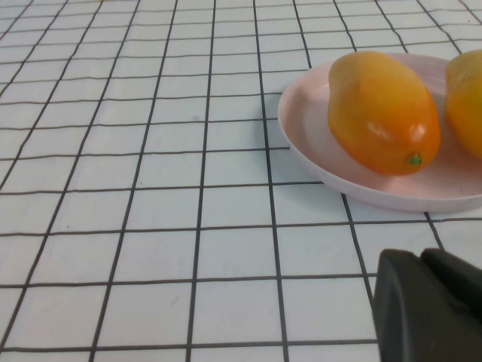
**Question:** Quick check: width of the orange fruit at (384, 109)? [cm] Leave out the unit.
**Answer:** 7.0

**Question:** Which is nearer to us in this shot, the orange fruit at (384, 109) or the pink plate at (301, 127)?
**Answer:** orange fruit

